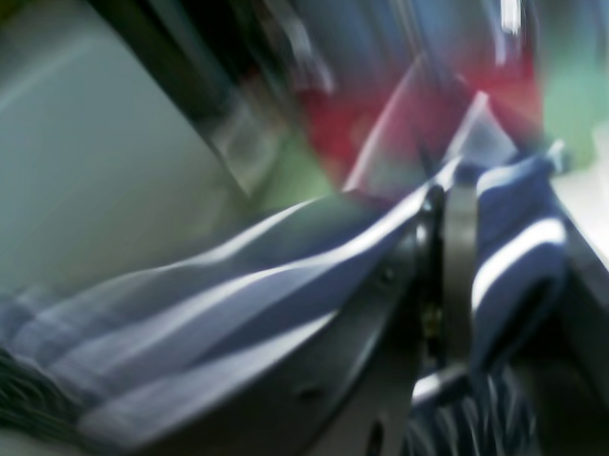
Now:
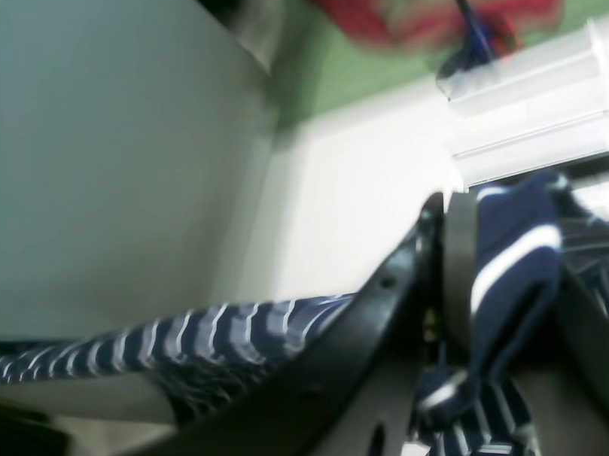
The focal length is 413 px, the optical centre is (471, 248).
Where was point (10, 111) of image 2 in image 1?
out of view
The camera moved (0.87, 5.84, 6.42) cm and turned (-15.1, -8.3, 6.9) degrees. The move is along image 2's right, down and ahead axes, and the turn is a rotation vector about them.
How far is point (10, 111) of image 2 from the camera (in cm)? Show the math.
Match in image 1: out of view, so can't triangulate
Depth by eye ≈ 48.4 cm
